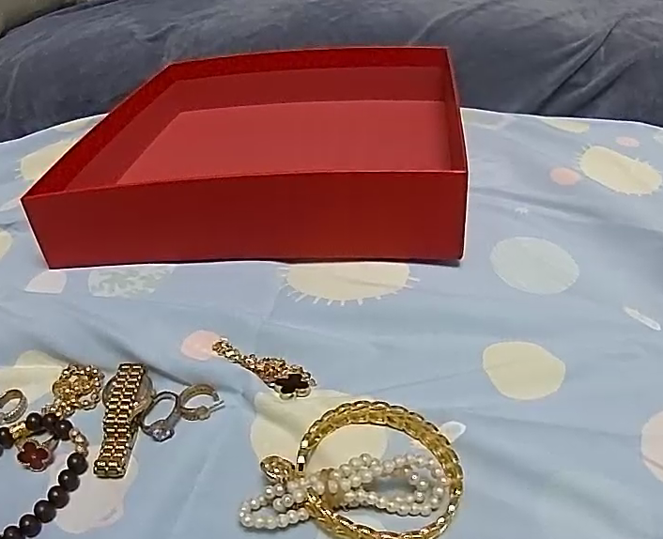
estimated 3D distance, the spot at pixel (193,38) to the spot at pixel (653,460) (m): 0.915
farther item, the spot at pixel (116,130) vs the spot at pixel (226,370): spot at pixel (116,130)
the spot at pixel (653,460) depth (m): 0.184
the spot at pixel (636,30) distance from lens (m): 0.794
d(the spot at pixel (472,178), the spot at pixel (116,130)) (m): 0.254
